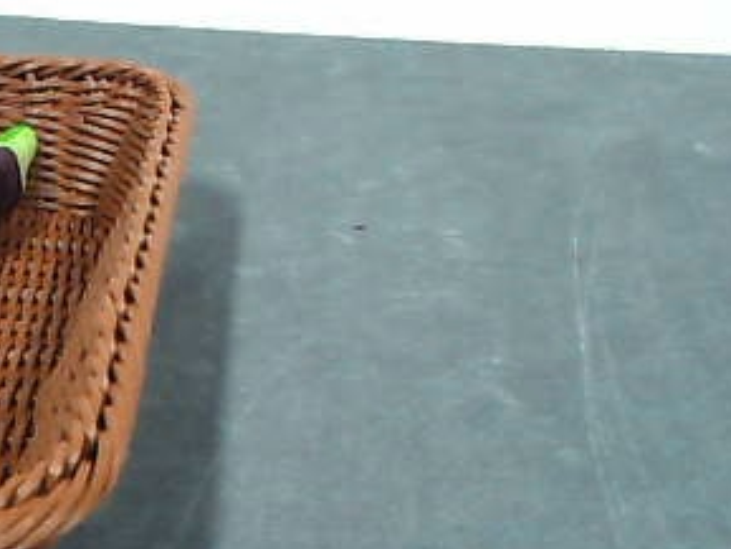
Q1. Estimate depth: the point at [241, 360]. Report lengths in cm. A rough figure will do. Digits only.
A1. 40

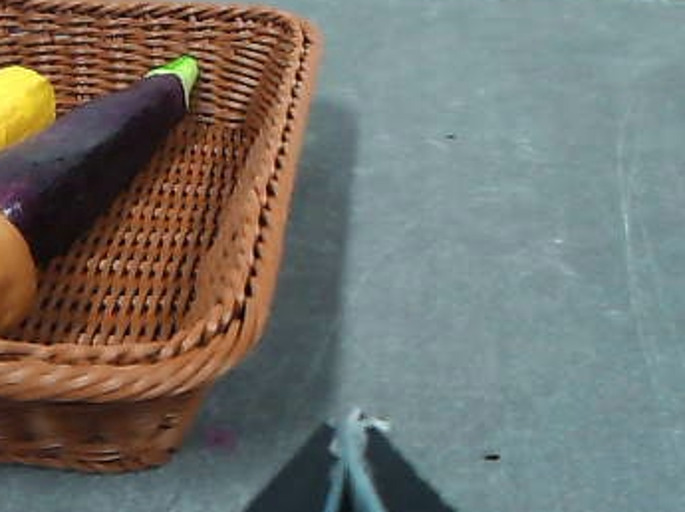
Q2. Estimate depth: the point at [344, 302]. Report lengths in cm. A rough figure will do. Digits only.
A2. 36

